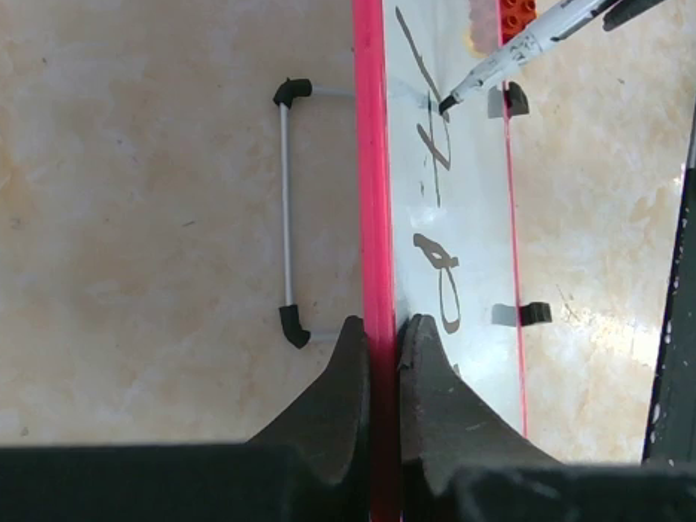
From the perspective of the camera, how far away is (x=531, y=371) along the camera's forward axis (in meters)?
0.435

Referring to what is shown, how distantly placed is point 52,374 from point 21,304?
0.038m

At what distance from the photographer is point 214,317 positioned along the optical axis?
0.359m

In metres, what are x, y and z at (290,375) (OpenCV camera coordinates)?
(-0.032, 0.065, 0.371)

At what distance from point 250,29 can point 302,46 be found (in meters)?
0.033

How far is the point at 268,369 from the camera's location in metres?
0.367

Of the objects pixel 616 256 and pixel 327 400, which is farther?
pixel 616 256

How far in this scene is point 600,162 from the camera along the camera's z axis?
0.484 meters

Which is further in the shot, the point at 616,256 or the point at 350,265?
the point at 616,256

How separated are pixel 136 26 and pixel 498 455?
353 mm

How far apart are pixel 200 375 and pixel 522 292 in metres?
0.222

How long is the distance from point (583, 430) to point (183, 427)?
0.274 meters

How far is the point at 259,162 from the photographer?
38.0cm

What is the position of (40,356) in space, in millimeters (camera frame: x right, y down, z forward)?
(-150, 46, 326)

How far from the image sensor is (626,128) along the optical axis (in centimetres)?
50.0

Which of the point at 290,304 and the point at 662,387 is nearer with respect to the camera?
the point at 290,304

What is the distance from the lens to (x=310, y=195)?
0.389m

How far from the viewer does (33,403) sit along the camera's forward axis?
0.322 m

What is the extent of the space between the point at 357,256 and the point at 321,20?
15.2 centimetres

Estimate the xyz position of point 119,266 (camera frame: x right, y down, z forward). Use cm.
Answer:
(-11.8, 0.3, 34.4)

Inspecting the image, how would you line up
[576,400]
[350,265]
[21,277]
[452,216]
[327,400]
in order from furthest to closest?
[576,400] → [350,265] → [21,277] → [452,216] → [327,400]

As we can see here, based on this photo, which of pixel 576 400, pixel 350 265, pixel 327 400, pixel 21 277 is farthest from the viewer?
pixel 576 400

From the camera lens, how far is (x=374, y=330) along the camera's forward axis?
0.415 feet
